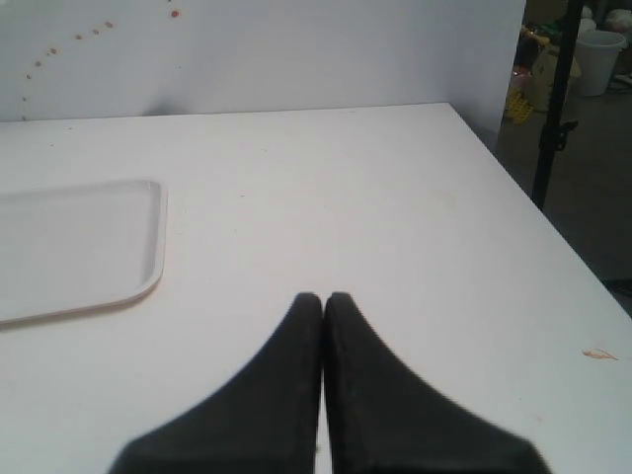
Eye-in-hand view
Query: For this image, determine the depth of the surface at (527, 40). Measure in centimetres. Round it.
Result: approximately 328 cm
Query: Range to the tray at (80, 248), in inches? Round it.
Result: approximately 17 in
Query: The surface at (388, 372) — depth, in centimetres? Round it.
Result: approximately 8 cm
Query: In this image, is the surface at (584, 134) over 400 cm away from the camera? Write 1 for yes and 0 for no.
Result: 0
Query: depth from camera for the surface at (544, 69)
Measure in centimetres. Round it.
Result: approximately 297 cm
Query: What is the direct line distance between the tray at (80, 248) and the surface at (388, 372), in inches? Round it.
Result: approximately 17 in
